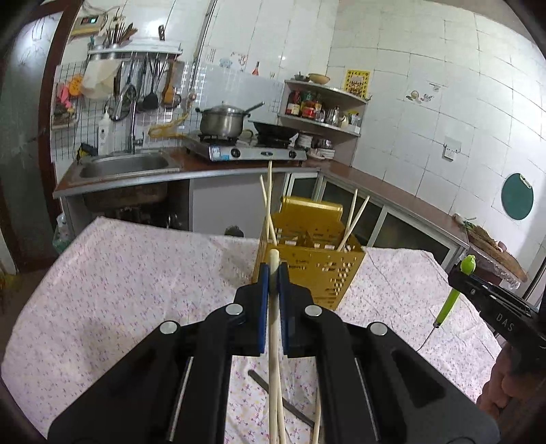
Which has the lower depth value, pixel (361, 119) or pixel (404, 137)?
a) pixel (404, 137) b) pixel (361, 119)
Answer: a
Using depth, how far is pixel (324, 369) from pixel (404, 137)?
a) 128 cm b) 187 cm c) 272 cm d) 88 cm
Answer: b
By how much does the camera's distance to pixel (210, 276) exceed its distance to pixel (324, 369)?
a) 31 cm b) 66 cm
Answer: a
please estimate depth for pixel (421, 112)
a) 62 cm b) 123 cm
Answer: b
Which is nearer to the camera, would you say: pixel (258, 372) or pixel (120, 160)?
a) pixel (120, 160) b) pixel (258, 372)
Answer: b
